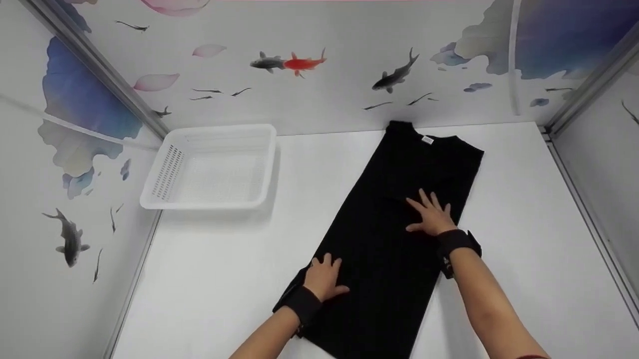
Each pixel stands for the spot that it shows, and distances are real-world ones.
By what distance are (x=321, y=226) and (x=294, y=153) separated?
0.870ft

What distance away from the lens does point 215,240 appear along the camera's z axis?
72.2 centimetres

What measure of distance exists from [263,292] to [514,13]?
2.660 ft

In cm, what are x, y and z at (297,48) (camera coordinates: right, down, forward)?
(-4.2, -31.3, 63.4)

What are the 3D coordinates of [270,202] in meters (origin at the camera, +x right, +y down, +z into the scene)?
(-0.127, 0.067, 0.764)

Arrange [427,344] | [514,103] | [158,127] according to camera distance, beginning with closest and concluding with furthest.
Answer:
[427,344] < [514,103] < [158,127]

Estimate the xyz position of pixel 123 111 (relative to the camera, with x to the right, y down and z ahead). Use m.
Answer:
(-0.537, -0.190, 0.742)

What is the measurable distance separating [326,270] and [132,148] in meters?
0.65

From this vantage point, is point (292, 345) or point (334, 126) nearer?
point (292, 345)

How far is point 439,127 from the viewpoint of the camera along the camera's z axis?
0.81m

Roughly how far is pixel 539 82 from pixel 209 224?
95.2cm

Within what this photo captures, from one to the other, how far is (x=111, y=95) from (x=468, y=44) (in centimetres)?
90.2

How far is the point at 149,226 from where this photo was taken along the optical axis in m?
0.82

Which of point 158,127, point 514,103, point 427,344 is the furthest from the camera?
point 158,127

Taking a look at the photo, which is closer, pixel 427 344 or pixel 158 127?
pixel 427 344

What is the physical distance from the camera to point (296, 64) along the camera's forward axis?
0.66m

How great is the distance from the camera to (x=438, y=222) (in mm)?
576

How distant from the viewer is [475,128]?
799 millimetres

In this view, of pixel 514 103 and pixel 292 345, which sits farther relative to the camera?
pixel 514 103

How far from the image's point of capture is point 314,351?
22.27 inches

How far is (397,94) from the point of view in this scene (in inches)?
28.74

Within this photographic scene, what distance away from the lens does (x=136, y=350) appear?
592 mm

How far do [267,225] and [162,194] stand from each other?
317 millimetres
